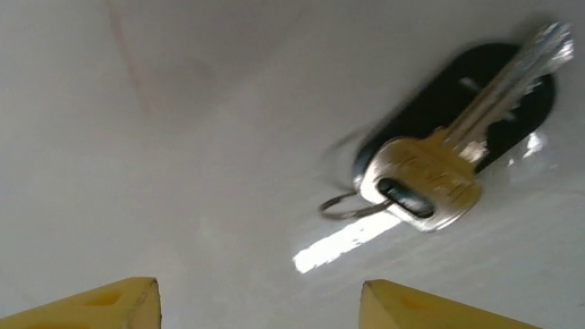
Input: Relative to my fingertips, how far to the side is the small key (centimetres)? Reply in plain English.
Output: My estimate is 3.8 centimetres right.
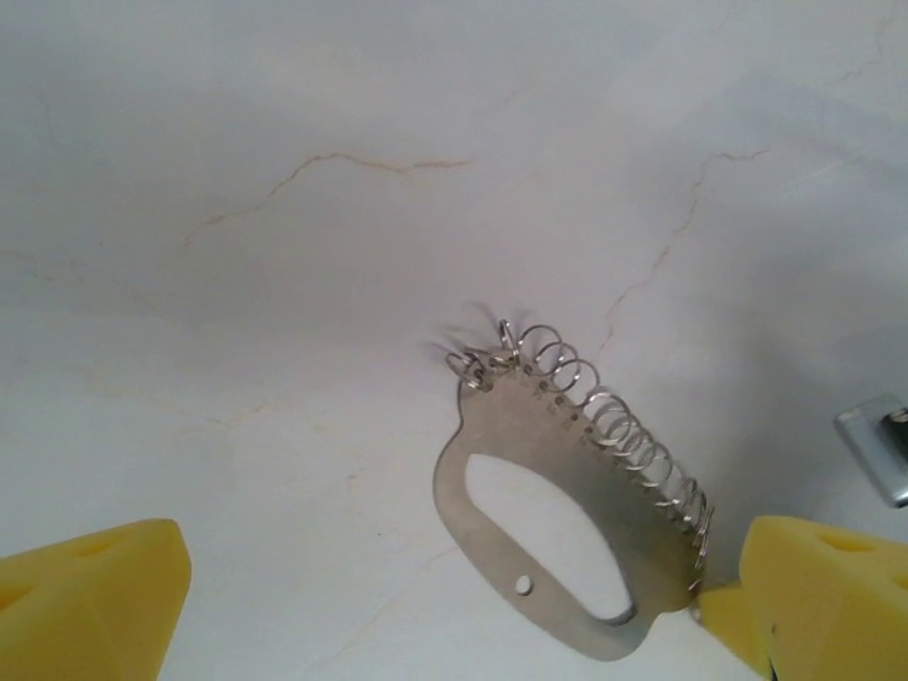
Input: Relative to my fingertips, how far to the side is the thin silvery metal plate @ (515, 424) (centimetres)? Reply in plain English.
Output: My estimate is 2.4 centimetres right.
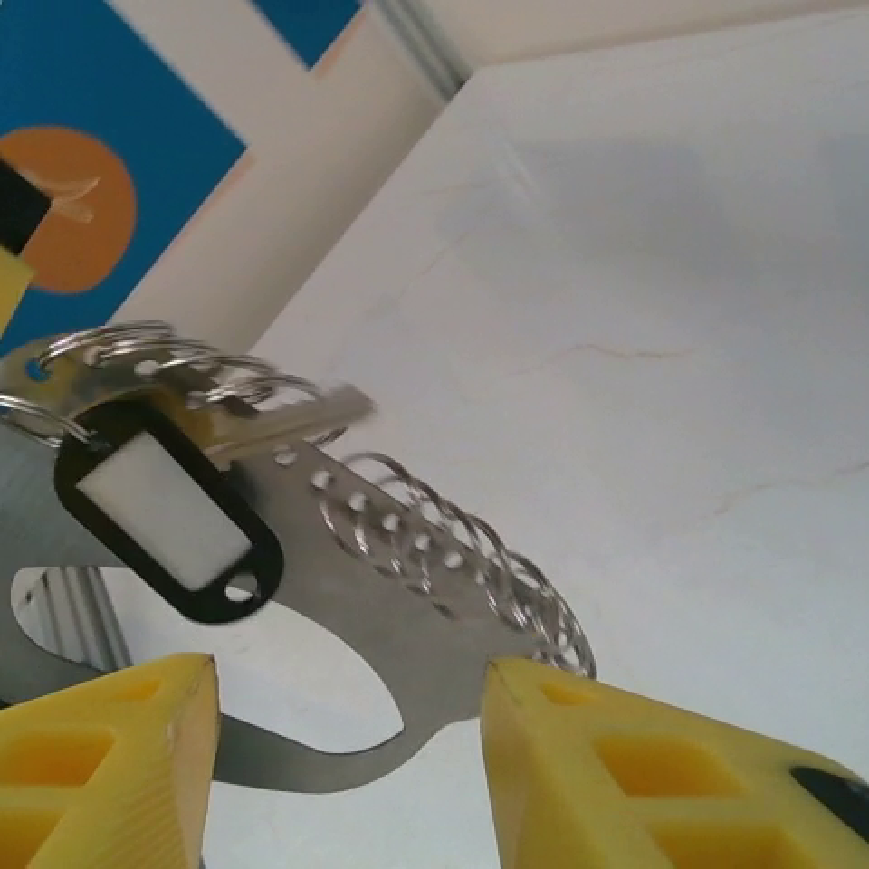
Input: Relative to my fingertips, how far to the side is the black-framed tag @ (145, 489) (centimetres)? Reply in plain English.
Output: My estimate is 3.4 centimetres left.
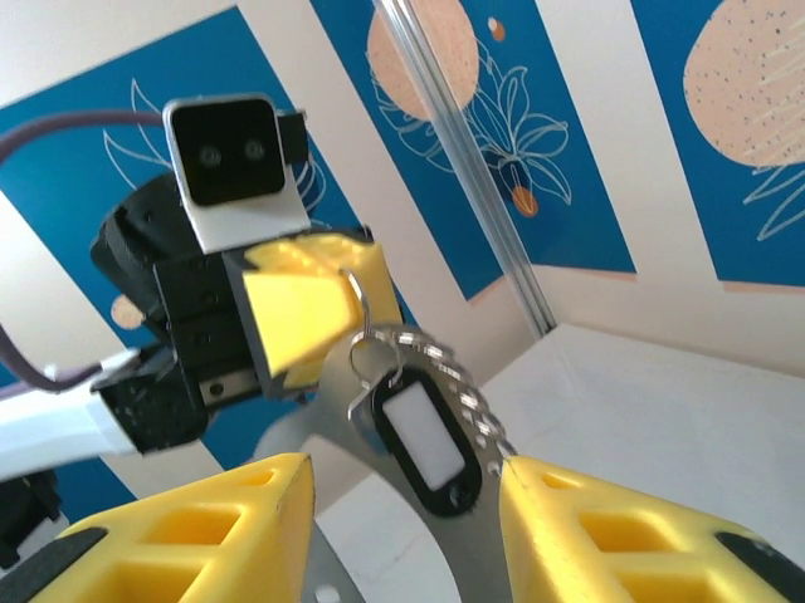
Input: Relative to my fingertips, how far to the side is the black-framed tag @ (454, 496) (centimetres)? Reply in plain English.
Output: My estimate is 1.4 centimetres right.
